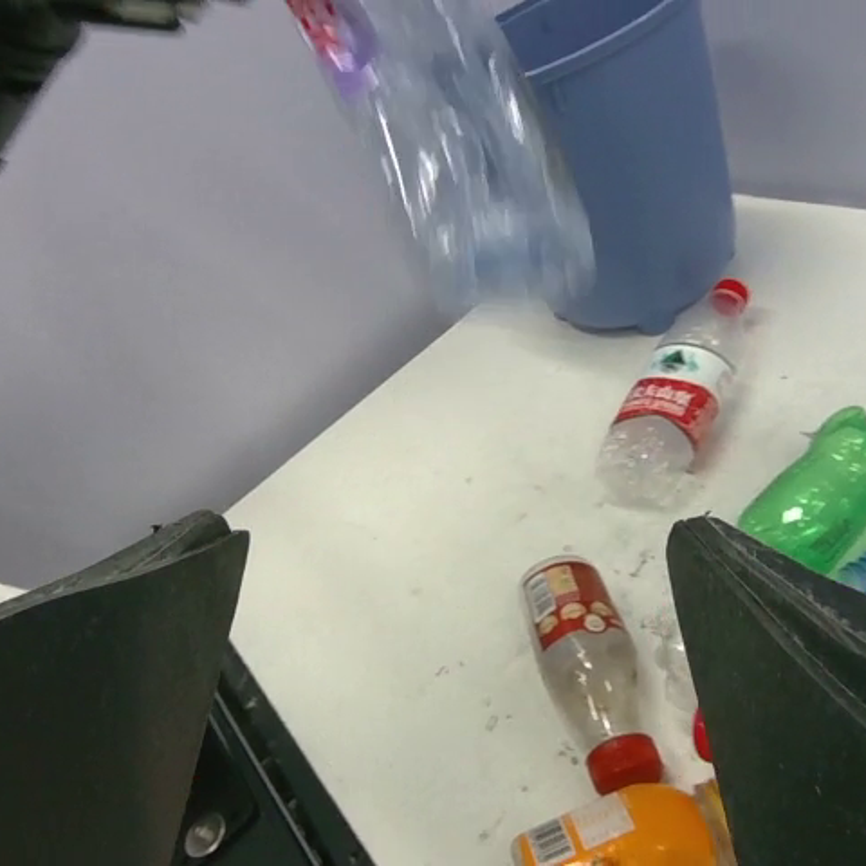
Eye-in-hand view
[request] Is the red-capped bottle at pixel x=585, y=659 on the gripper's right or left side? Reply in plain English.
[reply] To reach the red-capped bottle at pixel x=585, y=659, the hand has to go right.
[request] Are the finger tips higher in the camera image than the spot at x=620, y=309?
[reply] No.
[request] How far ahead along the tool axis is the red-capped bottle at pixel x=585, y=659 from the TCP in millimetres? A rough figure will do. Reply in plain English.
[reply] Counting only the direction the gripper points, the red-capped bottle at pixel x=585, y=659 is ahead of the jaw tips by 111 mm.
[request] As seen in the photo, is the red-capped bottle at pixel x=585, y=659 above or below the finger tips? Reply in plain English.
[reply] The red-capped bottle at pixel x=585, y=659 appears below the finger tips in the photo.
